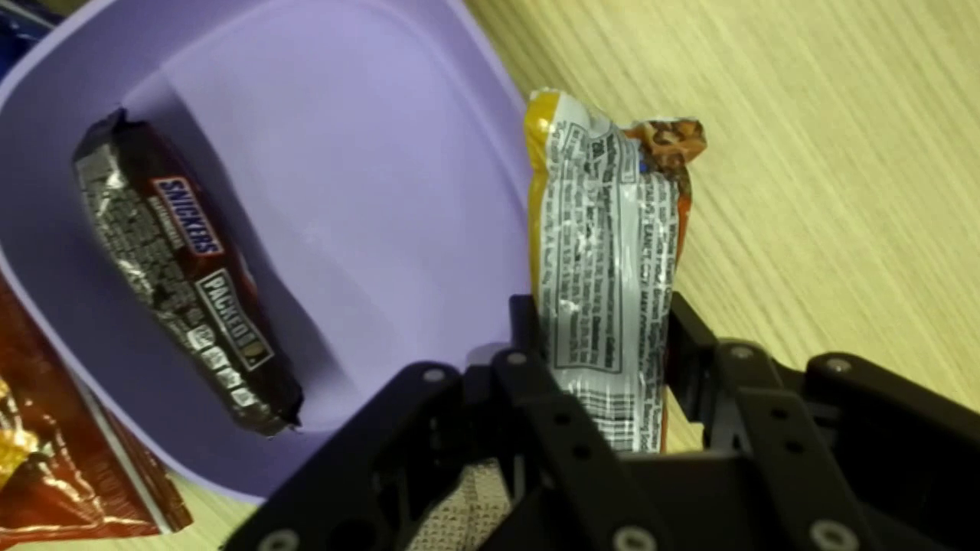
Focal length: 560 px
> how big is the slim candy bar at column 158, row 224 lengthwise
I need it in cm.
12.1
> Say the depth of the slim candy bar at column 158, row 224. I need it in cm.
19.0
